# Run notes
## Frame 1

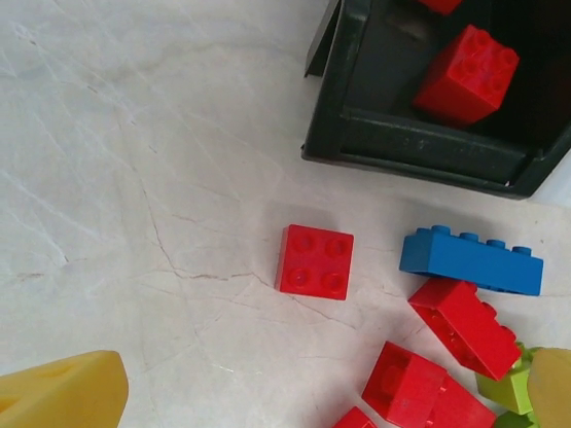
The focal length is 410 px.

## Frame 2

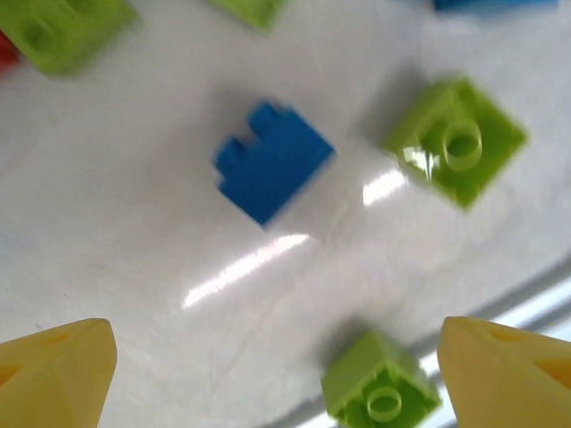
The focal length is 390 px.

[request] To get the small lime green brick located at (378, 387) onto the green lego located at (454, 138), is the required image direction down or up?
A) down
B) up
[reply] B)
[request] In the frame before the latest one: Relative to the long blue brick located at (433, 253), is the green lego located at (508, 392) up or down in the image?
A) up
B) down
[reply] B)
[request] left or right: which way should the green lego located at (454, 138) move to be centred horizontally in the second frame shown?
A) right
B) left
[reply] B)
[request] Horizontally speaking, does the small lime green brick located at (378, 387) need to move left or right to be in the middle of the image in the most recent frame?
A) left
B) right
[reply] A)
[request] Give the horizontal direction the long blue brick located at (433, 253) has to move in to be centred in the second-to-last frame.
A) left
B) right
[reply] A)
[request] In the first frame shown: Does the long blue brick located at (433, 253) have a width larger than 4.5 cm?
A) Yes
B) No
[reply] B)
